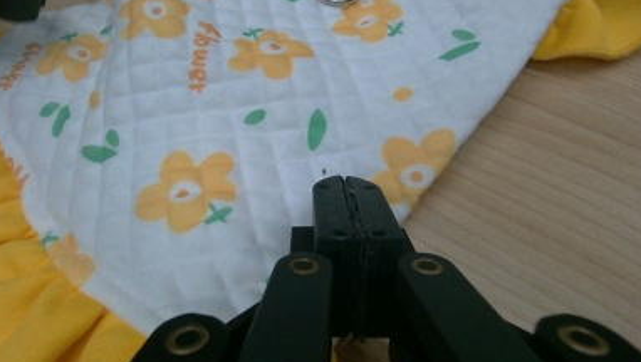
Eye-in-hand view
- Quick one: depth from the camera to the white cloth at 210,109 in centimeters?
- about 12.0 centimeters
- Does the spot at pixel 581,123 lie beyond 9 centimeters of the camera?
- yep
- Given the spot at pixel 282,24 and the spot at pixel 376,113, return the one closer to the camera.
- the spot at pixel 376,113
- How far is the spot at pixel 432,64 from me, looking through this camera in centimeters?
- about 13.0 centimeters
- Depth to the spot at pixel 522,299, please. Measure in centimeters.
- about 9.9 centimeters
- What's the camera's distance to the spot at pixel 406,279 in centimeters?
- about 6.5 centimeters
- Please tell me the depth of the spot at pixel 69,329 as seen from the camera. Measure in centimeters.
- about 8.9 centimeters
